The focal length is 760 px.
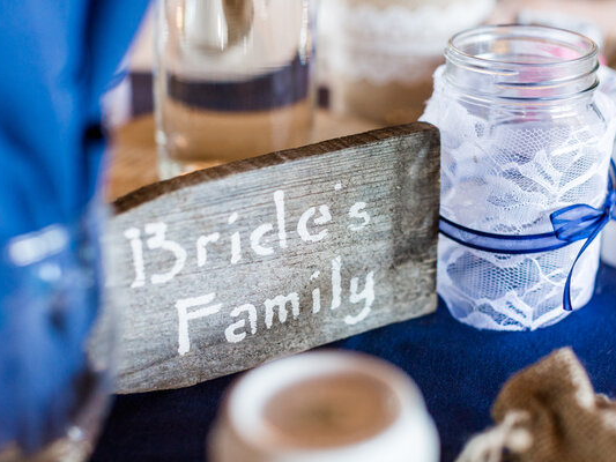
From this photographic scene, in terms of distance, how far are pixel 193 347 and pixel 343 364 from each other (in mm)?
135

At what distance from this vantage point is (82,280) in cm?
27

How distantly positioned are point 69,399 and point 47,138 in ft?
0.32

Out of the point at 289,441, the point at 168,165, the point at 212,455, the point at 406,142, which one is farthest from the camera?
the point at 168,165

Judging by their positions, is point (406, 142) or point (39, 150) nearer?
point (39, 150)

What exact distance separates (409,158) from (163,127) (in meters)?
0.20

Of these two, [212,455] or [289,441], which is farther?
[212,455]

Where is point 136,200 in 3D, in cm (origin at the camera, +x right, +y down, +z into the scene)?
(-8, -1, 36)

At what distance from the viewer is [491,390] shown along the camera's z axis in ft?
1.32

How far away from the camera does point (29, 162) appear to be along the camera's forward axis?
281 millimetres

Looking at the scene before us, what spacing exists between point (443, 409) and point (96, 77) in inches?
9.2

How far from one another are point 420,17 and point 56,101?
0.37 m

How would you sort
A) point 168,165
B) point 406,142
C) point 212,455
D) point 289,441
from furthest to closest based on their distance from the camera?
point 168,165
point 406,142
point 212,455
point 289,441

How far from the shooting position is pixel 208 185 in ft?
1.23

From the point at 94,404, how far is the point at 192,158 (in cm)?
27

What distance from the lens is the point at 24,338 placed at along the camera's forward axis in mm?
262

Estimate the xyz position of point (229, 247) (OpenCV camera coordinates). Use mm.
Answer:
(-40, 9, 391)

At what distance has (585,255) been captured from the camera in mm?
452

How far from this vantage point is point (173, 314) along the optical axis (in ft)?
1.28

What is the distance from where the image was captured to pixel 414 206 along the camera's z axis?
0.44m

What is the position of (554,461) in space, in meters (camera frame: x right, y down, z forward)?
(0.10, 0.10, 0.32)

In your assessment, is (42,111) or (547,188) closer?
(42,111)

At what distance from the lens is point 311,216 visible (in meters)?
0.41
